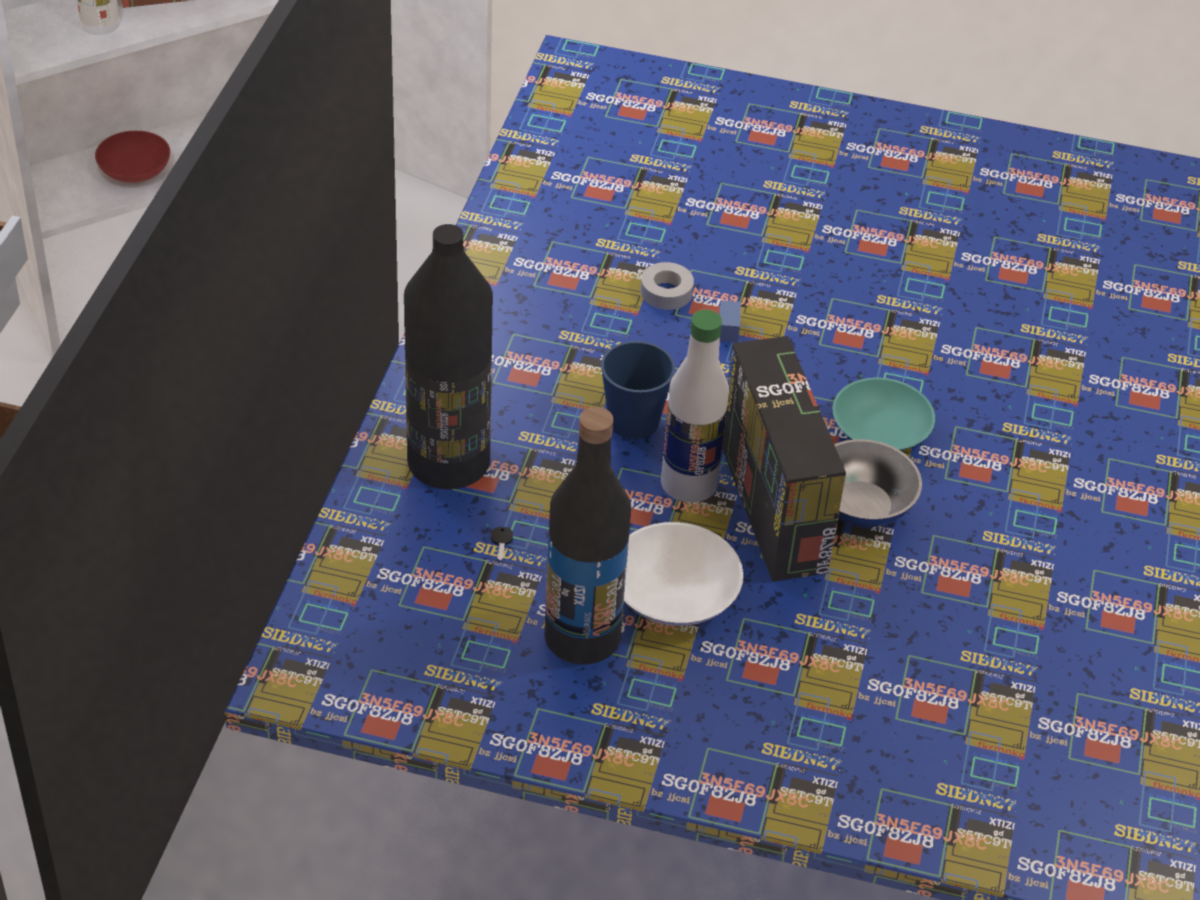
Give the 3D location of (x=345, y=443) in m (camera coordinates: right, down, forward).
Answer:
(-0.365, -0.009, 3.212)

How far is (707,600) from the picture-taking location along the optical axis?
2.247 metres

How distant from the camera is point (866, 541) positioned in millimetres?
2319

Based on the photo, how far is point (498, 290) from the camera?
256.5 centimetres

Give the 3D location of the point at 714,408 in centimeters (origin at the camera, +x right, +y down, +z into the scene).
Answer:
(11.5, -4.2, 225.3)

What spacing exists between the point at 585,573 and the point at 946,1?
2352 mm

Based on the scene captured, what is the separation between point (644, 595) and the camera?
2248 millimetres

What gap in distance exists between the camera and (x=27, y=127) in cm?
361.4

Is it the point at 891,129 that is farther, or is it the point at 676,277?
the point at 891,129

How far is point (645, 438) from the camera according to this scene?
2.409m

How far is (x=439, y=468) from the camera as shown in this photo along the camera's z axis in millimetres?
2321

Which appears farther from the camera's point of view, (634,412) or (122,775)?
(122,775)

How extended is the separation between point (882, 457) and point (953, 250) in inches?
15.50

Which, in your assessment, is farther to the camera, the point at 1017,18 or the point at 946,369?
the point at 1017,18

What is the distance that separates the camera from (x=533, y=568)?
2271 mm

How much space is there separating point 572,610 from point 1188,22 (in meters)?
2.473

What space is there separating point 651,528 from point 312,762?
801mm
